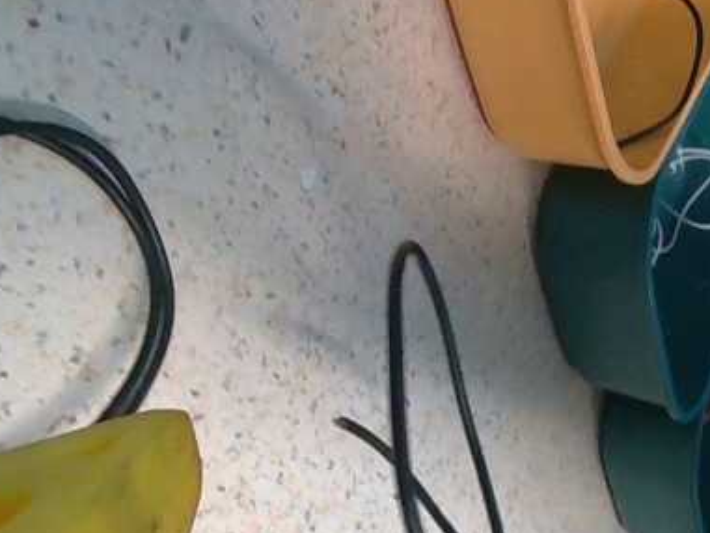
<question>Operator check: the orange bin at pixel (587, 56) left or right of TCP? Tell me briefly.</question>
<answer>The answer is right.</answer>
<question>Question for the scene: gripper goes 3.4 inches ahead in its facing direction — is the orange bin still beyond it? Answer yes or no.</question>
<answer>yes</answer>
